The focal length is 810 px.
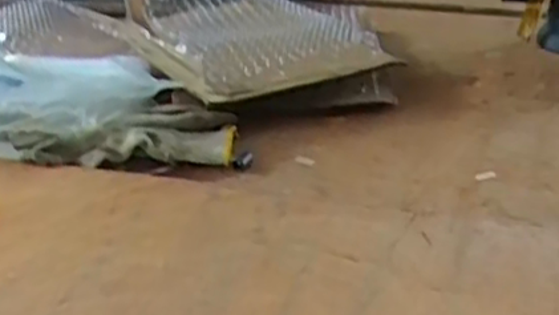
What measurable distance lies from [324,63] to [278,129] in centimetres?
10.0

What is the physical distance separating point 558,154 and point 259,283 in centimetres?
36.1

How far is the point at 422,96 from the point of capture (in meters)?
0.904

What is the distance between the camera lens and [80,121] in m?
0.761

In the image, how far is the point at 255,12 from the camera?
110.4 cm

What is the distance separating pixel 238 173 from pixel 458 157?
21.1 cm

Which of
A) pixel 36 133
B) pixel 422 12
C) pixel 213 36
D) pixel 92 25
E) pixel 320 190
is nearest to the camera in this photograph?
pixel 320 190

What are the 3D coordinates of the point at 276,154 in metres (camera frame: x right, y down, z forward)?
(-0.003, -0.003, 0.785)

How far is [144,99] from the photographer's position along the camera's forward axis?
2.737 ft

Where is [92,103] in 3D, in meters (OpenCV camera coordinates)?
(-0.188, -0.055, 0.813)

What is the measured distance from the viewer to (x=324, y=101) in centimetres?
89.6

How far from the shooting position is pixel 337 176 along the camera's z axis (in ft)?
2.432

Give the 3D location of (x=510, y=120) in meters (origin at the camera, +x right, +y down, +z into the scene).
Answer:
(0.247, -0.040, 0.858)

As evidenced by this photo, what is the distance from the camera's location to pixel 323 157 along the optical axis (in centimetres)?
79.5

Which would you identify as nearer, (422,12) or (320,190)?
(320,190)

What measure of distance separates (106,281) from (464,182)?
33.9 cm

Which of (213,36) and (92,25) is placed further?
(92,25)

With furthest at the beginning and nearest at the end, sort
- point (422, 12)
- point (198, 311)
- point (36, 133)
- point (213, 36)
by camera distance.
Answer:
point (422, 12) > point (213, 36) > point (36, 133) > point (198, 311)

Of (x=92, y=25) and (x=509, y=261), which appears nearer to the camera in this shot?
(x=509, y=261)

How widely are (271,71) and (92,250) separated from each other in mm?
359

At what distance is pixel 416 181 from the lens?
2.346 feet

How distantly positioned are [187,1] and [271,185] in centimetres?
47.7

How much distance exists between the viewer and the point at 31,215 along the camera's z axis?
0.644m
